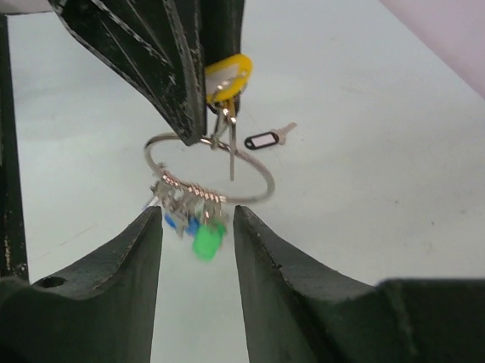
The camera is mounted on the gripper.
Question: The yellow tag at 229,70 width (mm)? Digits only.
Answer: 21

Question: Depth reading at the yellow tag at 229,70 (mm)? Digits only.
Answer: 151

